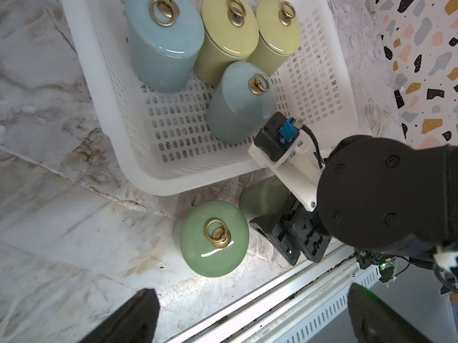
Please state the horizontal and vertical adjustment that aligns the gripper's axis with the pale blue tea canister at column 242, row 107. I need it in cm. 1.4 centimeters left, 5.6 centimeters up.
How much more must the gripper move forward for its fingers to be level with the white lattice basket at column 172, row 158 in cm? 20.7 centimeters.
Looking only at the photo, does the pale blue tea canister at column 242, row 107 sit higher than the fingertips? Yes.
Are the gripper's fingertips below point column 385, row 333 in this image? No.
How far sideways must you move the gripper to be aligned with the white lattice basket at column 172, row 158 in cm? 11.6 centimeters left.
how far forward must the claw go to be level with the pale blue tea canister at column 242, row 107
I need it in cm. 19.4 centimeters.
